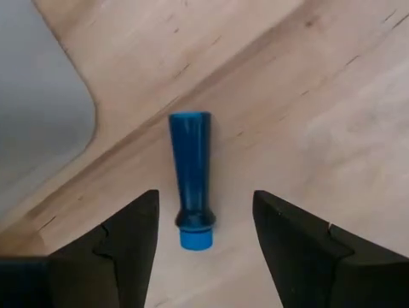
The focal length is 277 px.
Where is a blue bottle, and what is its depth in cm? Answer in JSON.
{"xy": [189, 189], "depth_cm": 13.2}
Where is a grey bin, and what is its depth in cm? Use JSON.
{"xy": [20, 112], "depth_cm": 10.3}
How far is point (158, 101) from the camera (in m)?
0.146
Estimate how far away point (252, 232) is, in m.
0.145
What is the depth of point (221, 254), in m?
0.150
